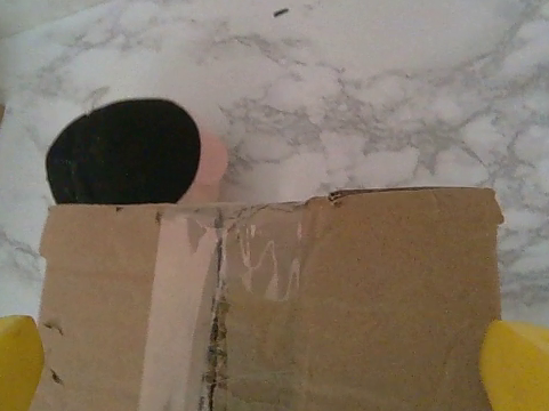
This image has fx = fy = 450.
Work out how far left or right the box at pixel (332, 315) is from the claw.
0.7 inches to the right
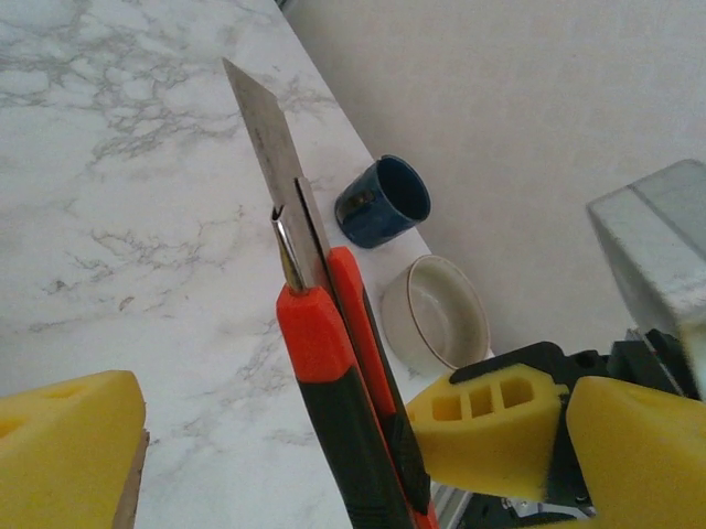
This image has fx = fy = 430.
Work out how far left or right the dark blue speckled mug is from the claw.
0.5 inches to the right
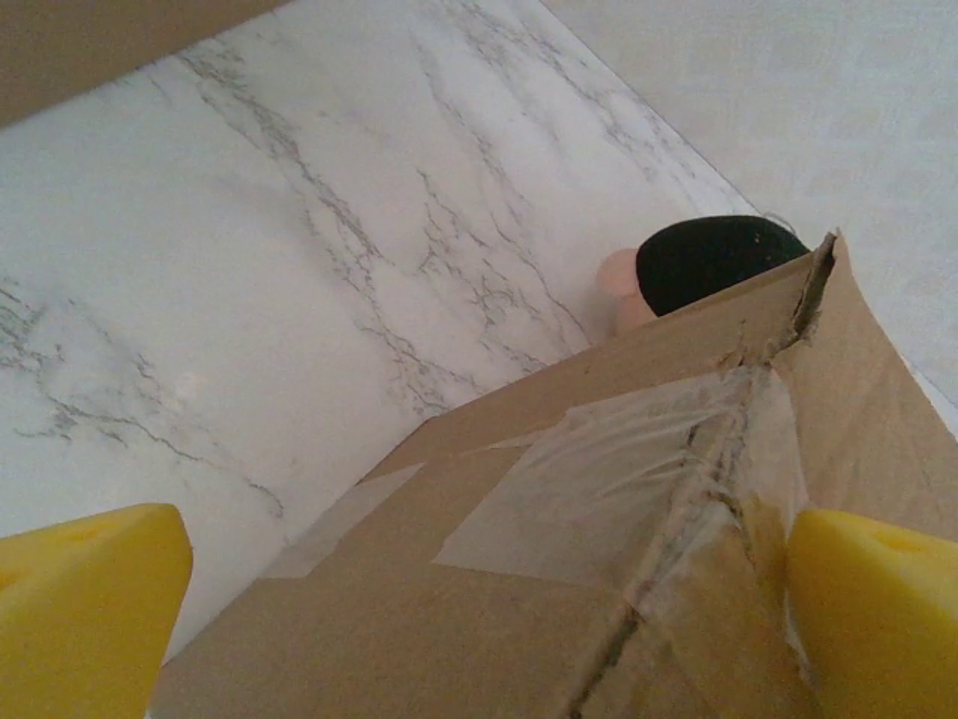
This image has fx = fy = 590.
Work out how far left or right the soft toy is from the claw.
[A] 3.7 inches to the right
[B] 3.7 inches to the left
[A] 3.7 inches to the right
